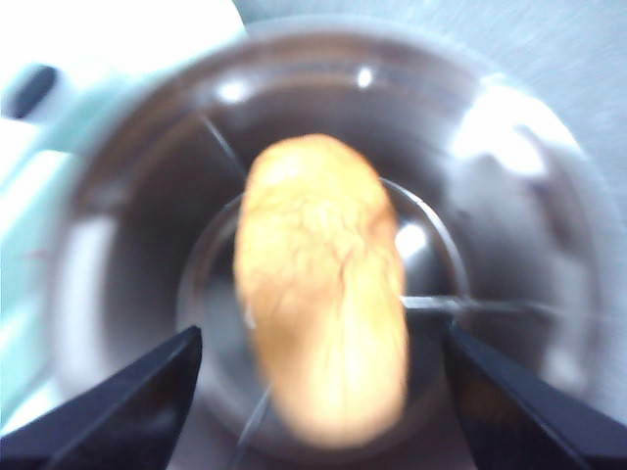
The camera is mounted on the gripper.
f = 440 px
Quick one: depth of point (x=83, y=390)? No need to be exact. Say it as you would aloud. Answer: fifteen centimetres
How far is it from the orange-brown cracked potato at (x=322, y=284) over to point (x=461, y=419)? No need to be exact. Say it as you would aloud. Answer: five centimetres
What is the true 3D distance from point (x=557, y=445) to point (x=110, y=94)? No need to be exact. Say it as you would aloud. Answer: seventeen centimetres
What is the depth value of the orange-brown cracked potato at (x=322, y=284)? No need to be exact. Say it as you would aloud. Answer: thirteen centimetres
For this image, is point (x=383, y=311) less than 10 centimetres away from the camera? True or false? Answer: false
In terms of distance to the camera, which is greater: point (x=283, y=359) or point (x=110, y=94)? Answer: point (x=110, y=94)
